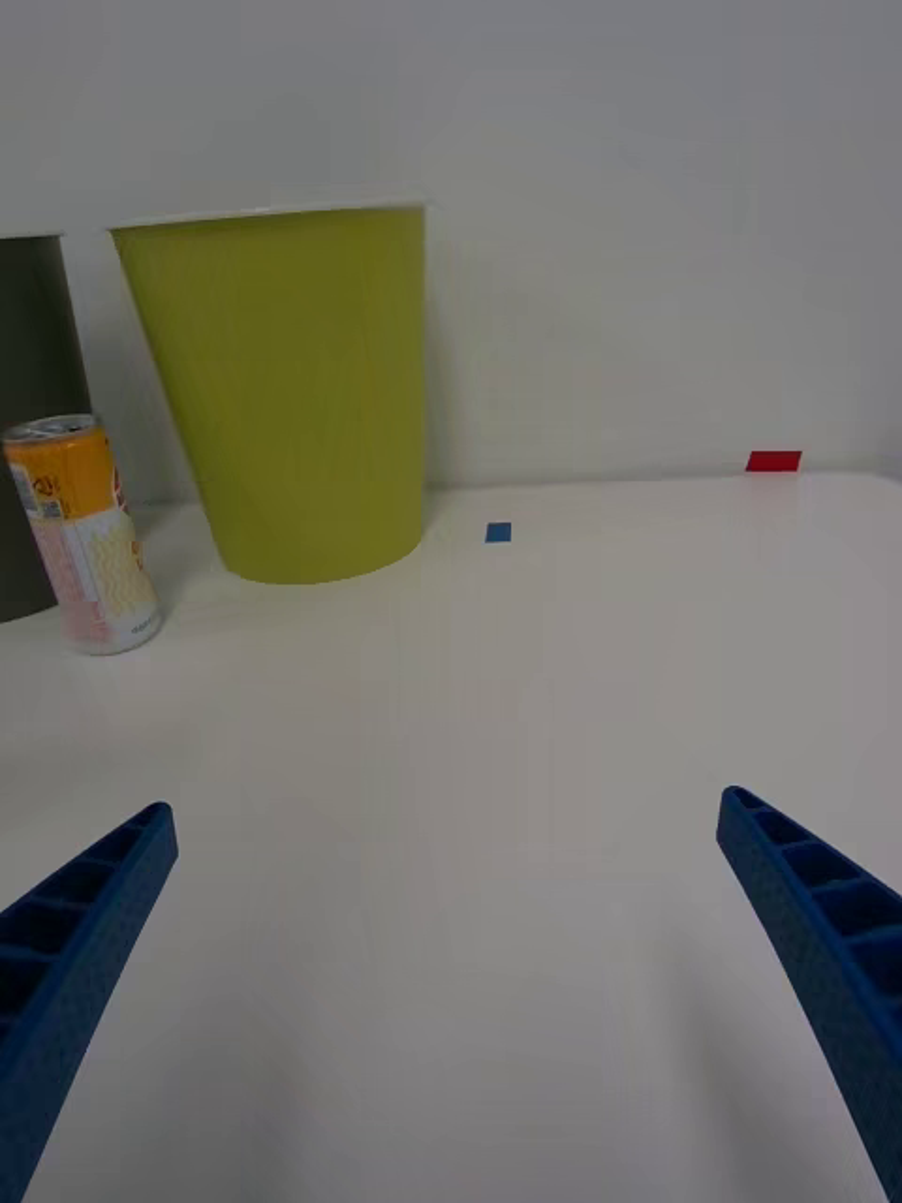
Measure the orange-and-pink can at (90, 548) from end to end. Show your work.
Actual span ≈ 14.0 cm
Edges: (47, 419), (124, 651)
Span in pixels = √((124 − 47)² + (651 − 419)²) = 244 px
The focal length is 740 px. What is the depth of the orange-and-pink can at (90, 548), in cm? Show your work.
Distance from the camera = focal length × actual span / span in pixels = 740 × 14.0 / 244 = 42.5 cm
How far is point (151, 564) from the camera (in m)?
0.561
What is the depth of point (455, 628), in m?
0.444
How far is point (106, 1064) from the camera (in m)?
0.223
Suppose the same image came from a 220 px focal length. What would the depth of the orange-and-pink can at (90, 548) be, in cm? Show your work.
Distance from the camera = focal length × actual span / span in pixels = 220 × 14.0 / 244 = 12.6 cm
